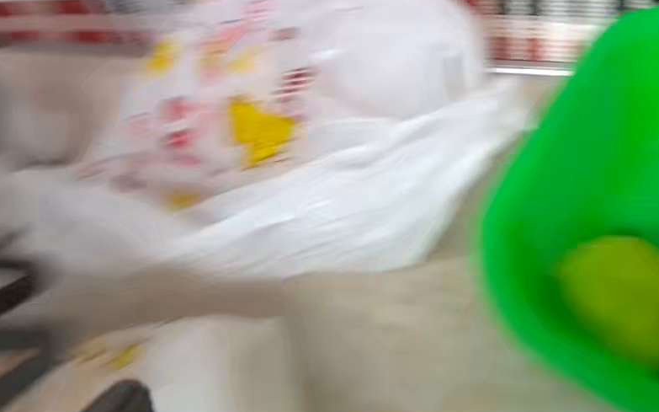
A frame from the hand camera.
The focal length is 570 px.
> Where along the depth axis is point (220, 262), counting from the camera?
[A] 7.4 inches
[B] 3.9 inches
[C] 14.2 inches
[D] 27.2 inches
[C]
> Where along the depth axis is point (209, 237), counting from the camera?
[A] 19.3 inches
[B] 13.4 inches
[B]
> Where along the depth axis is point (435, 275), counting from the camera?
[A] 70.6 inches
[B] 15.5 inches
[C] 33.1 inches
[B]
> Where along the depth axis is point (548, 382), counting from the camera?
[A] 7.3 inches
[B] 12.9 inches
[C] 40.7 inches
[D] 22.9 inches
[B]
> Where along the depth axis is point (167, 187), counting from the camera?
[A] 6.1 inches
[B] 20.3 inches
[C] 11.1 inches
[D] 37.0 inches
[B]
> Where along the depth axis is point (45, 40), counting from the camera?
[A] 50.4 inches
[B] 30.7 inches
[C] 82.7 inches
[B]
